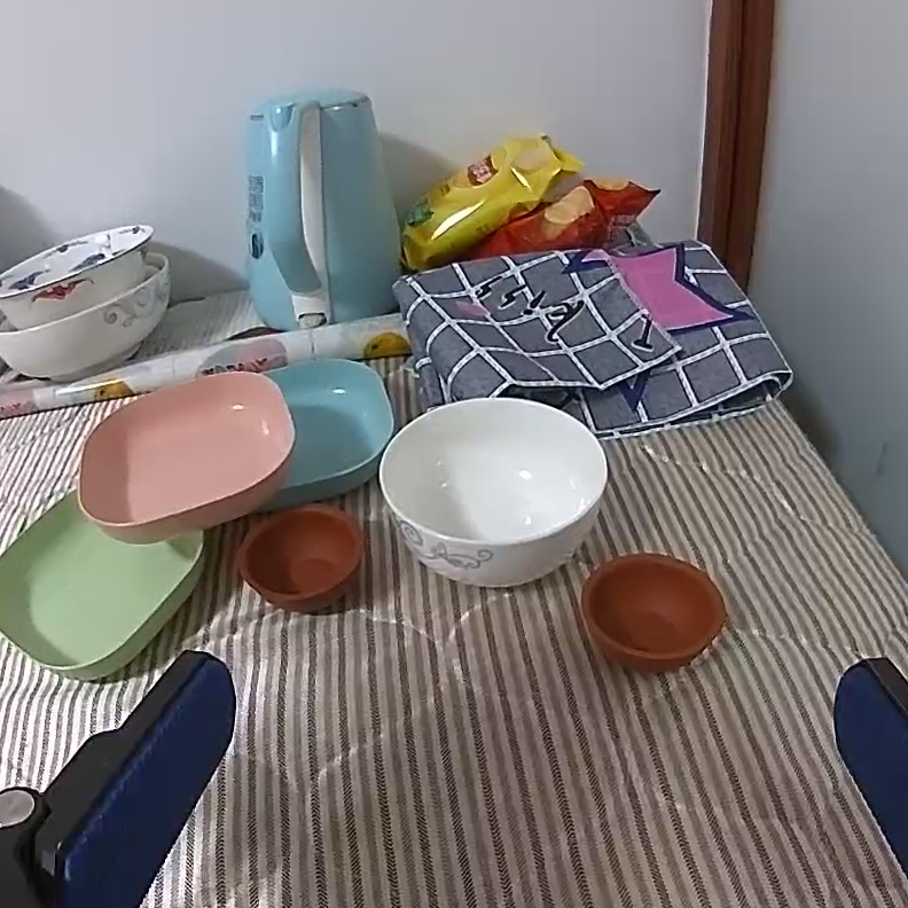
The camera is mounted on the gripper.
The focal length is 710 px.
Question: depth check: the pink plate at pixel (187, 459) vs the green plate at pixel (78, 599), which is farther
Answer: The pink plate is farther.

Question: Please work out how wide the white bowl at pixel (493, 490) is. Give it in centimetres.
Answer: Around 11.7 cm across.

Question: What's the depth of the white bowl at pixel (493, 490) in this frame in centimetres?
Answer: It's about 42.2 cm away.

